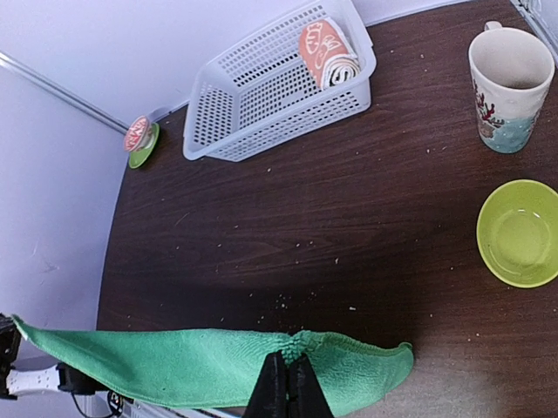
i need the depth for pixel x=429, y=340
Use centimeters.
About 29.1 centimeters
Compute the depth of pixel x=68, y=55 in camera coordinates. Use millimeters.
About 586 millimeters
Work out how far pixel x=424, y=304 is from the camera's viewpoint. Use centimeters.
About 30.9 centimeters
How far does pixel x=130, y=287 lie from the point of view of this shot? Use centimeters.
About 63.6 centimeters
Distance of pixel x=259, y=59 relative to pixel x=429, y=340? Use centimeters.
About 58.1 centimeters
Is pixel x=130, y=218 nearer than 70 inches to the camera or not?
Yes
